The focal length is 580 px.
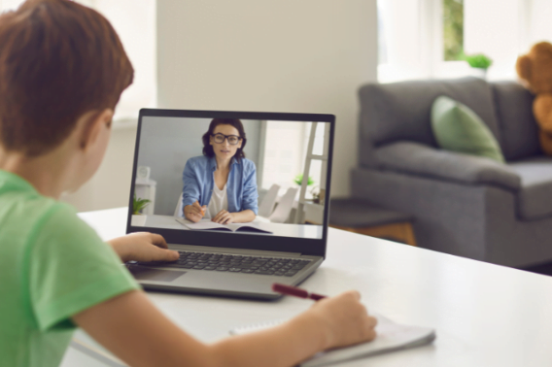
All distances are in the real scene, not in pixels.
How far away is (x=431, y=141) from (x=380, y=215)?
26.5 inches

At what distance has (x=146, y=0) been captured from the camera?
103 inches

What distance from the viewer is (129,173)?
8.87ft

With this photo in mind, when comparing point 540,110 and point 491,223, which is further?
point 540,110

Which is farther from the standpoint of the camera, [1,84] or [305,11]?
[305,11]

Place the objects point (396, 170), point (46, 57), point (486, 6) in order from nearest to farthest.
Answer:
point (46, 57) < point (396, 170) < point (486, 6)

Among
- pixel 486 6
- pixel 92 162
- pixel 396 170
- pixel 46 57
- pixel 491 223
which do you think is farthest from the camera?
pixel 486 6

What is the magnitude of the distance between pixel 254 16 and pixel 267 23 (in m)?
0.09

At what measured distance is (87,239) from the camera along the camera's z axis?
477 mm

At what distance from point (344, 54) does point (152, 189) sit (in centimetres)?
265

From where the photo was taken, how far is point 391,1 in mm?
3964

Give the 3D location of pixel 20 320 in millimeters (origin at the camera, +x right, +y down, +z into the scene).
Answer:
(-216, 116, 484)

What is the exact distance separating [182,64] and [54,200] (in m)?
2.33

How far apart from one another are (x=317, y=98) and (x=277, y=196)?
249 centimetres

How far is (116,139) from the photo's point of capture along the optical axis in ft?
8.56

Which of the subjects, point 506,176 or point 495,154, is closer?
point 506,176

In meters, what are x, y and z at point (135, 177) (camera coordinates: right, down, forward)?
(-0.25, -0.01, 1.03)

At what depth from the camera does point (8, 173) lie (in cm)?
52

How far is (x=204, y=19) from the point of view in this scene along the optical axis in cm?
281

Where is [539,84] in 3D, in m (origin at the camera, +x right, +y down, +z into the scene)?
(1.62, -0.60, 3.56)

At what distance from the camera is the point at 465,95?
3433mm

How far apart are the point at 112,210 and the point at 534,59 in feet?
10.1

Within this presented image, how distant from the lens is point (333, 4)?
132 inches
